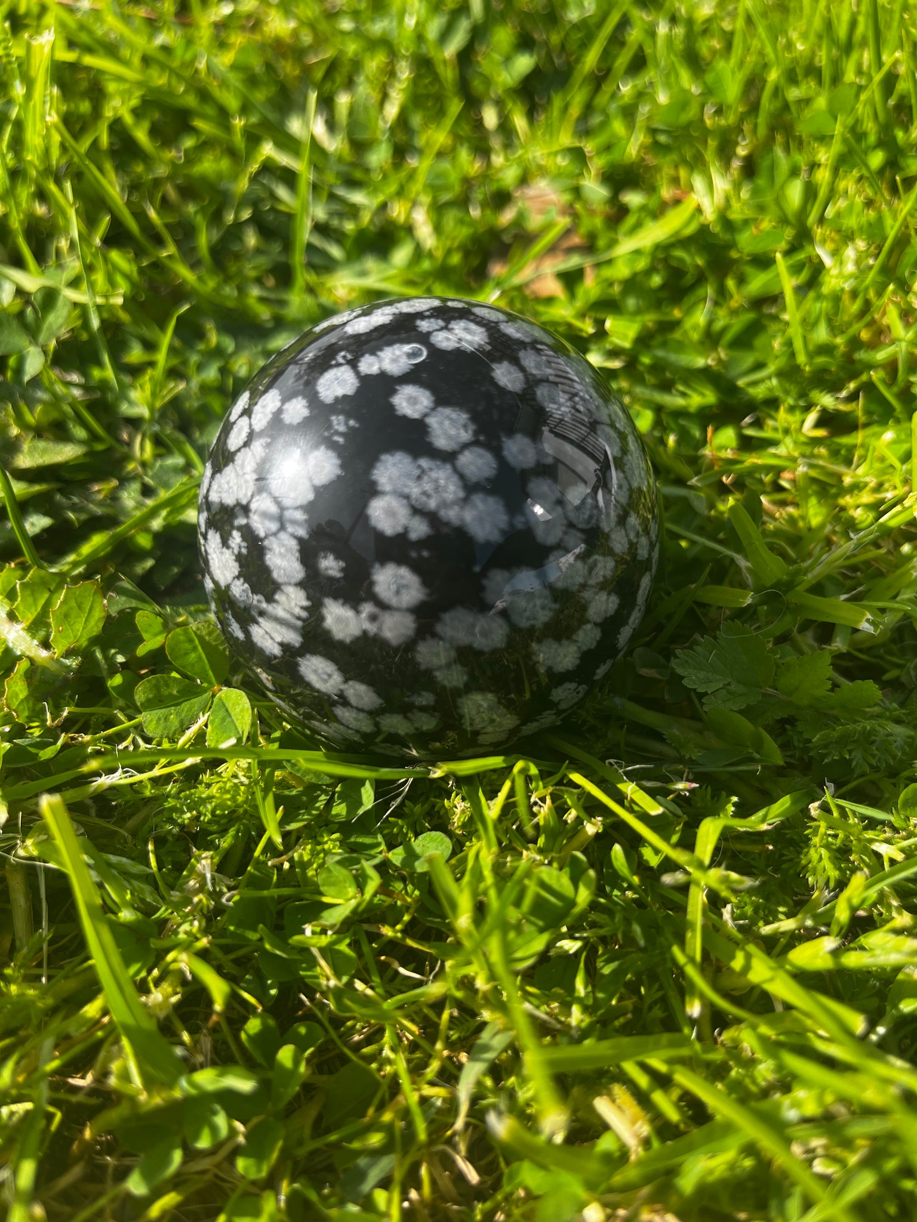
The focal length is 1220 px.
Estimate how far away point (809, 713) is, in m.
0.187
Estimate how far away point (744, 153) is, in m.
0.255
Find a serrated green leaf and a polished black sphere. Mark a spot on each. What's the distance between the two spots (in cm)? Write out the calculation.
Serrated green leaf: at (729, 666), depth: about 18.8 cm
Polished black sphere: at (427, 528), depth: about 15.7 cm
Difference in the image plane: about 5.0 cm
Depth difference = 18.8 - 15.7 = 3.1 cm
Total distance = sqrt(difference in the image plane^2 + depth difference^2) = sqrt(5.0^2 + 3.1^2) = 5.9 cm
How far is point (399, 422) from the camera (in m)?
0.159
